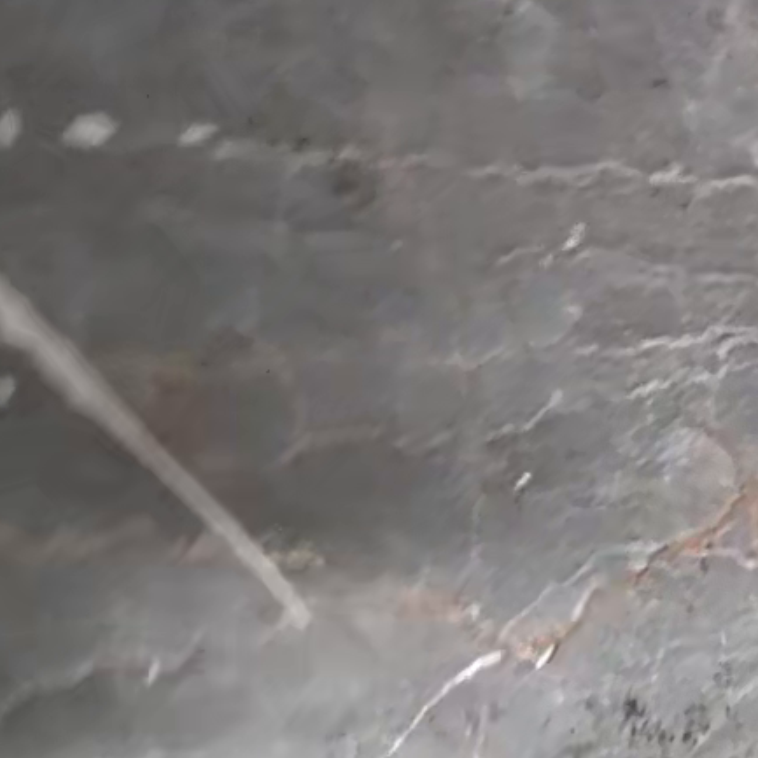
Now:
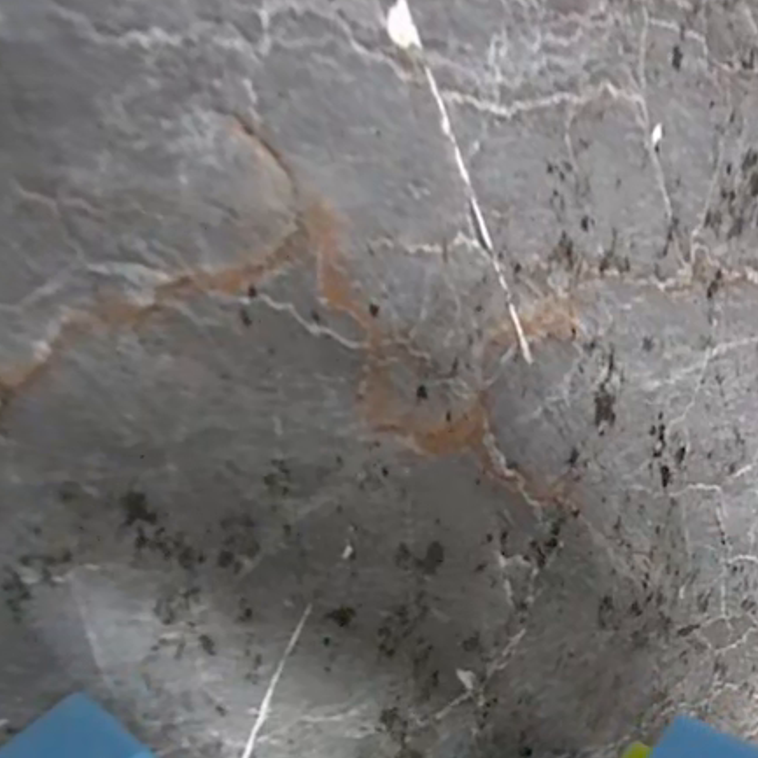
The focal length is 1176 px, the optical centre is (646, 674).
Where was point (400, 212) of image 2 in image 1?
out of view
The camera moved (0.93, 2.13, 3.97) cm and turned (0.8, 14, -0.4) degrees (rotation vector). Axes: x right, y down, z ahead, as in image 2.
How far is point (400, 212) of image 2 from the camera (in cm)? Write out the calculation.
Same point in image 1: out of view, so can't triangulate
Depth by eye ≈ 12.5 cm
